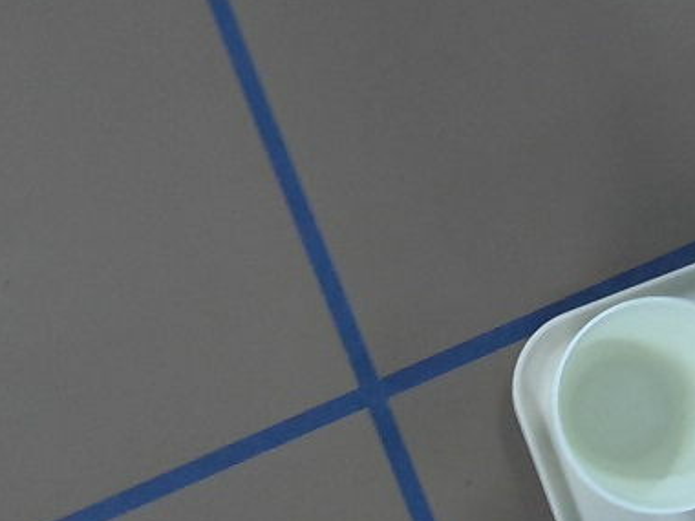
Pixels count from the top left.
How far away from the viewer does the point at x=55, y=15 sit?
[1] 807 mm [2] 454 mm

2

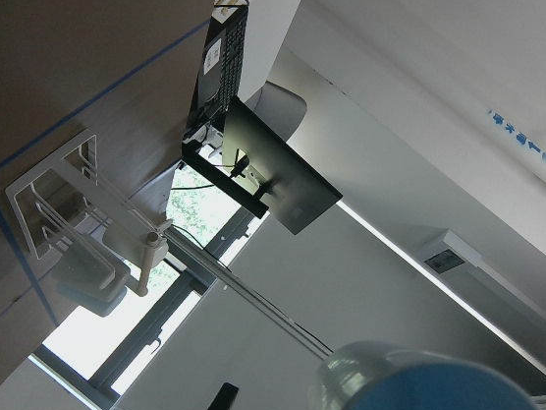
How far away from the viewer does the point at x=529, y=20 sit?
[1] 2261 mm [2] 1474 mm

1

